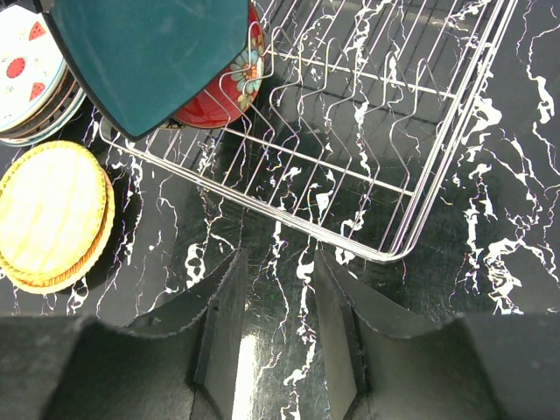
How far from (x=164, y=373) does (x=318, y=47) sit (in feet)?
1.445

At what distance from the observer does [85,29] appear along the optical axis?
0.216 m

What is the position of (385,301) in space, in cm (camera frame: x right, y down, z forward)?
(2.7, 2.3, 9.1)

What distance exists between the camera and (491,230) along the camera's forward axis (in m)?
0.317

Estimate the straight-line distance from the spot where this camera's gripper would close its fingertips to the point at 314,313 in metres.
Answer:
0.208

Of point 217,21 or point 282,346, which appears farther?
point 282,346

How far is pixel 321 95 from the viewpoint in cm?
40.3

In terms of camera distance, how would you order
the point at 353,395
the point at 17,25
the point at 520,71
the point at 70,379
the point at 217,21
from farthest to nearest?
the point at 17,25 → the point at 520,71 → the point at 217,21 → the point at 353,395 → the point at 70,379

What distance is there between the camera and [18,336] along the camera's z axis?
0.108 feet

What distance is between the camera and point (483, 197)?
0.326 meters

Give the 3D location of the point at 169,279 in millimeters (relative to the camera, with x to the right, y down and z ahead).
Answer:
(-130, 75, 391)

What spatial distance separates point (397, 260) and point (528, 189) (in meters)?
0.138

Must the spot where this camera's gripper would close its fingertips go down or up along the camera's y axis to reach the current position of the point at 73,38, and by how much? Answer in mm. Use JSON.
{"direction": "up", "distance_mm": 130}

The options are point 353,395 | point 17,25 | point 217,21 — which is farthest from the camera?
point 17,25

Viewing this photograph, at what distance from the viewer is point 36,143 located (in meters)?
0.505

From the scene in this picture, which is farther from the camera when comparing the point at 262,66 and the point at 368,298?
the point at 262,66

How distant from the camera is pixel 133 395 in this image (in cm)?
4.8

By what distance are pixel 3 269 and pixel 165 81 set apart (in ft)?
1.099

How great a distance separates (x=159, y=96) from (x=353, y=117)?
208mm

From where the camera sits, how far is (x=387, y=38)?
1.313 ft

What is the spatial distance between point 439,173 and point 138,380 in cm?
34.7

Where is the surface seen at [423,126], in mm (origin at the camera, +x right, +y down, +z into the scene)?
(147, -92, 360)

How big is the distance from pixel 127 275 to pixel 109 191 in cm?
10.4

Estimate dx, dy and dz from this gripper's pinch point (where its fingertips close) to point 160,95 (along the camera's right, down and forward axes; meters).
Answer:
(-0.100, -0.117, 0.133)

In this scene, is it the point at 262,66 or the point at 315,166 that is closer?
the point at 315,166

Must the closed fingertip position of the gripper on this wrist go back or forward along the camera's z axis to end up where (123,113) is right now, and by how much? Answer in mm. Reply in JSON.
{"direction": "forward", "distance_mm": 112}

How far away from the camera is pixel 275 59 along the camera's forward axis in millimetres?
434
